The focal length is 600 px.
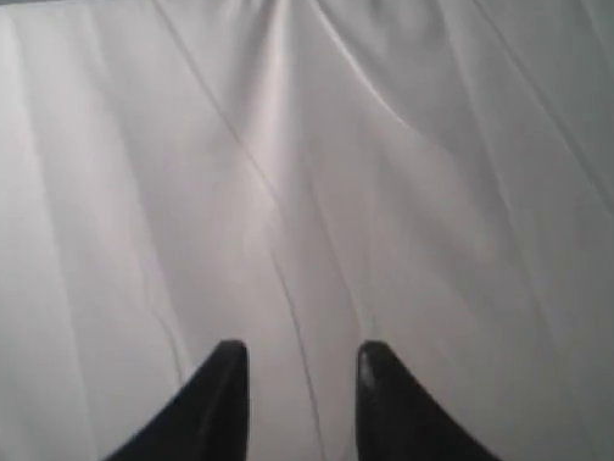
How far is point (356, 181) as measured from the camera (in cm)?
84.8

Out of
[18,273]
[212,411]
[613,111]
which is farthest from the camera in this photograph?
[613,111]

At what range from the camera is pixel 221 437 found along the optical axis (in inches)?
3.46

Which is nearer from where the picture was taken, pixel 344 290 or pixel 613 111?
pixel 344 290

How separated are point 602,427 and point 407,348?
0.306m

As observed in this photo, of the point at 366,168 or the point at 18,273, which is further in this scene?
the point at 366,168

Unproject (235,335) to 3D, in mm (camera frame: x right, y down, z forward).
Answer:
(-95, 140, 798)

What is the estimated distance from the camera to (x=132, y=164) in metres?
0.798

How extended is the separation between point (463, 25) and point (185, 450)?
0.919 metres

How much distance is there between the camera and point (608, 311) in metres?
0.895

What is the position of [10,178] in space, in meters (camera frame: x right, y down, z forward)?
(-0.383, -0.067, 0.774)

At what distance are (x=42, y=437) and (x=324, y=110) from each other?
22.25 inches

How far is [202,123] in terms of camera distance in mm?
818

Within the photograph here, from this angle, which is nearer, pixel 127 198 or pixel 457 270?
pixel 127 198

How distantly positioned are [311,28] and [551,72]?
37.3 centimetres

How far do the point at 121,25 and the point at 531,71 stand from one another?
601mm

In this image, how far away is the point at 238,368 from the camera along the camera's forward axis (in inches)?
4.10

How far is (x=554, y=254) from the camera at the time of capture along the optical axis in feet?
2.913

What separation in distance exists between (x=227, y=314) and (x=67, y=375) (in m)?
0.213

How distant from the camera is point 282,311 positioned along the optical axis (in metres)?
0.813

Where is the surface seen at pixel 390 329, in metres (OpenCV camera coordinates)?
(0.116, 0.138, 0.838)

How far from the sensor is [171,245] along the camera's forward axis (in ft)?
2.612

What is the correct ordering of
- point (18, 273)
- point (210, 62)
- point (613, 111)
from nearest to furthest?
point (18, 273)
point (210, 62)
point (613, 111)
